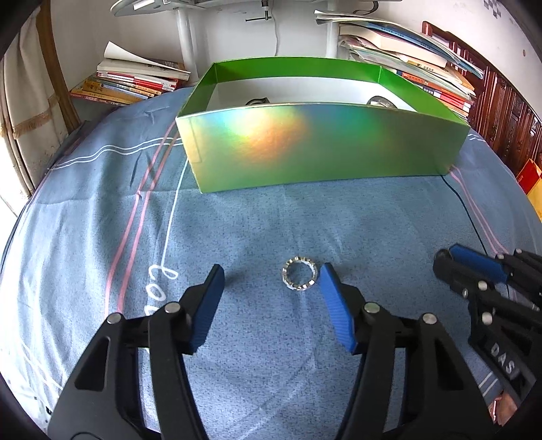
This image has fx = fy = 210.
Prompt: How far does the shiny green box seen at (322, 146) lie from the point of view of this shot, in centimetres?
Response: 14 centimetres

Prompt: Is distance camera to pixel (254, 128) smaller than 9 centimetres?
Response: no

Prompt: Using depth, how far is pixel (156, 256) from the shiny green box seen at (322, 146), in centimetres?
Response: 15 centimetres

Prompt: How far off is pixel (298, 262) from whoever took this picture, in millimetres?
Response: 132 millimetres

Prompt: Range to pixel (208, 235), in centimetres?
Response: 15 centimetres

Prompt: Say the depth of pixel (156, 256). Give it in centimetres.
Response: 14 centimetres

